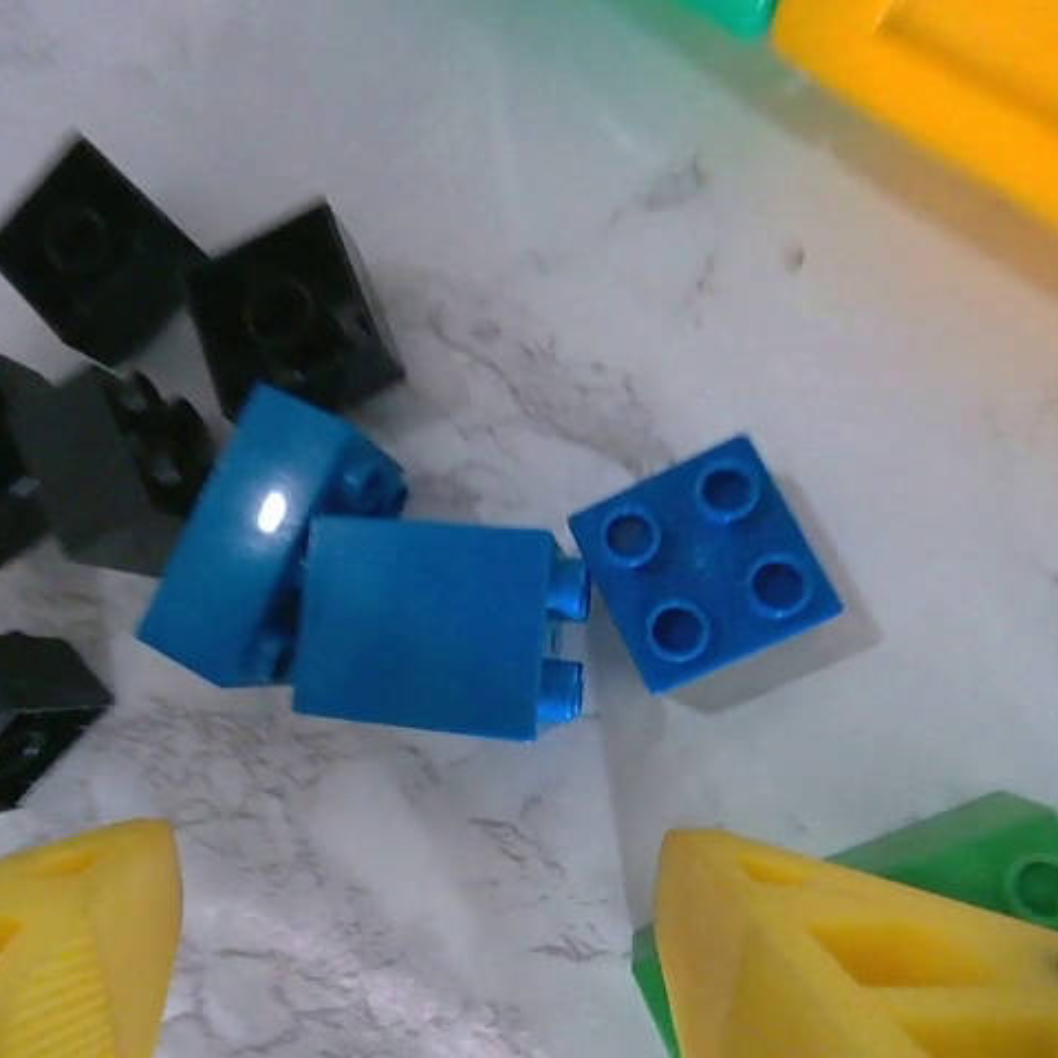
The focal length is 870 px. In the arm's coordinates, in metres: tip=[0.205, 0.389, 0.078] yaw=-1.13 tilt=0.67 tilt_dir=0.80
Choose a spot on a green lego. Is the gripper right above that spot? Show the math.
Green lego: at (1010, 884)
Spot straight below the gripper: (518, 804)
Error right in the picture ≈ 0.070 m
Error up in the picture ≈ -0.006 m
Picture right, in the arm's axes = (cos(yaw), sin(yaw)) = (cos(-1.13), sin(-1.13)) = (0.427, -0.904)
Picture up, in the arm's axes = (-sin(yaw), cos(yaw)) = (0.904, 0.427)
Move = error right · picture right + error up · picture up = 0.070 · (0.427, -0.904) + (-0.006) · (0.904, 0.427) = (0.024, -0.066) m
Goal = tip + move = (0.205, 0.389) + (0.024, -0.066) = (0.229, 0.323) m
Length of the move = √(0.024² + (-0.066)²) = 0.070 m
Lined up (within 0.02 m)? 0.070 ≥ 0.02, so no
